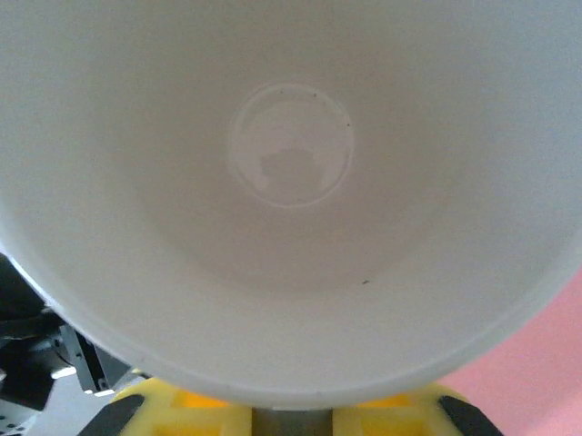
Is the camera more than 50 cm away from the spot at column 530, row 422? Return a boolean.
false
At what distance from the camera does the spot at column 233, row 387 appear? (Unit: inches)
1.8
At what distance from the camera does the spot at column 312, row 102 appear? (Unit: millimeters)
127
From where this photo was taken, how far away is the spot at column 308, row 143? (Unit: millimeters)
127
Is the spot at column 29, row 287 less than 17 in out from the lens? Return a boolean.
true
